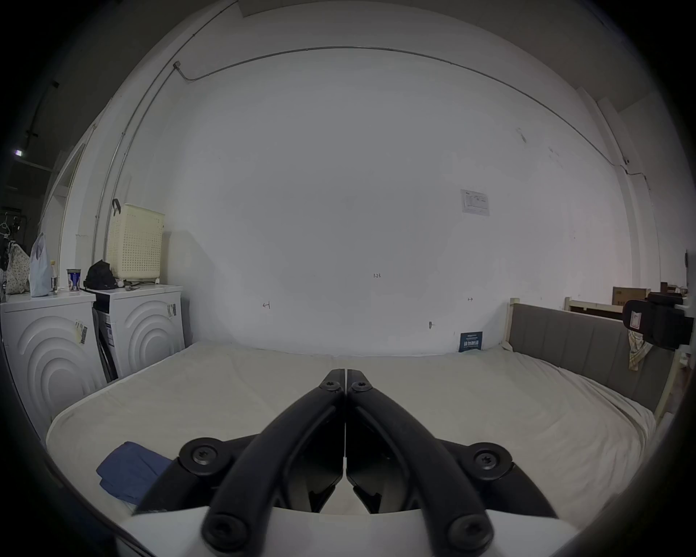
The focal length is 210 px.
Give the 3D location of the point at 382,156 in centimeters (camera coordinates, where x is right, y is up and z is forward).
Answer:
(21.3, 77.4, 114.3)

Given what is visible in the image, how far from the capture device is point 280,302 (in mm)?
1156

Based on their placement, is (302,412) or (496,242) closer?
(302,412)

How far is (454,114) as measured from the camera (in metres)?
1.13

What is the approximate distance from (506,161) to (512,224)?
537 mm

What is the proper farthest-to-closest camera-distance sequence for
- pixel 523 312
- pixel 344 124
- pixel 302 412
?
pixel 344 124 → pixel 523 312 → pixel 302 412

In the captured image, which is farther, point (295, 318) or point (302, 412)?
point (295, 318)

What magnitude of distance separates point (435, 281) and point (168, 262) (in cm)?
188.0

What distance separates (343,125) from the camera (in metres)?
1.14

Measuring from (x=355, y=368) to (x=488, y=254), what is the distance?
1.08m

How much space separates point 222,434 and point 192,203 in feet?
4.82

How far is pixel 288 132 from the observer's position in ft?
3.73

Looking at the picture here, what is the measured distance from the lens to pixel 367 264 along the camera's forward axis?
1153mm

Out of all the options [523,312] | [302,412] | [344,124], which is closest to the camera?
[302,412]

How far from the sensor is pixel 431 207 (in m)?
1.15

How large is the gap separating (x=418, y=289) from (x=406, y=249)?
9.54 inches

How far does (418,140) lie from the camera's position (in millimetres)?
1138

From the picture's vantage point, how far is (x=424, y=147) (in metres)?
1.14

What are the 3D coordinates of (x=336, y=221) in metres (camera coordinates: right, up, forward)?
(-0.070, 0.334, 1.152)

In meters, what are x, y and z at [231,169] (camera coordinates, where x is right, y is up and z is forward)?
(-0.805, 0.764, 1.148)

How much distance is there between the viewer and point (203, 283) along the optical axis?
3.813 feet

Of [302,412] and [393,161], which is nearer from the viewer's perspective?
[302,412]

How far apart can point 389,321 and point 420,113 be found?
148.4 centimetres
